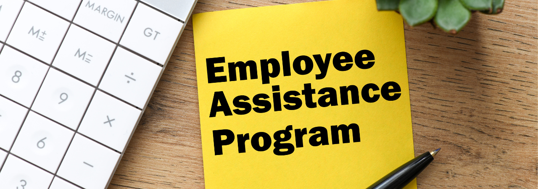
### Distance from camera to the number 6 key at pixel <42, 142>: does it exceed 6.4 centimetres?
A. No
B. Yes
B. Yes

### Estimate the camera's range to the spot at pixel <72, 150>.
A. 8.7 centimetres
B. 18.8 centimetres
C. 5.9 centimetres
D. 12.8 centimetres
D. 12.8 centimetres

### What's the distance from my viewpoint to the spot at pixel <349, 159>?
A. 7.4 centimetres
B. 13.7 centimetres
B. 13.7 centimetres

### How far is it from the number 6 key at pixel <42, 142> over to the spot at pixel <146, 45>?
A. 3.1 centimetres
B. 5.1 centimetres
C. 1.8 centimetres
B. 5.1 centimetres

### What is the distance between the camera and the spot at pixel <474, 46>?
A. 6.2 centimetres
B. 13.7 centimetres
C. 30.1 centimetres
B. 13.7 centimetres

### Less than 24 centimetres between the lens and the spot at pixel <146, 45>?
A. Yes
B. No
A. Yes

